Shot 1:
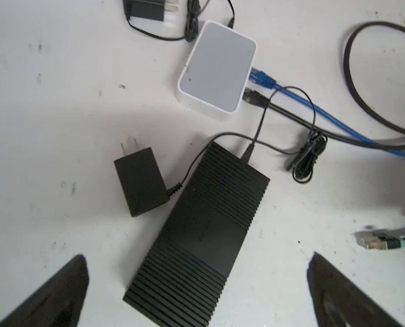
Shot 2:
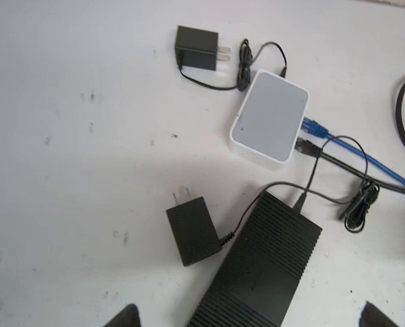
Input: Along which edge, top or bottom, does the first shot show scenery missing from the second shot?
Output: bottom
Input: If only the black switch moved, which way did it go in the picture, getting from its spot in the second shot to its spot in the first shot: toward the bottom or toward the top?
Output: toward the top
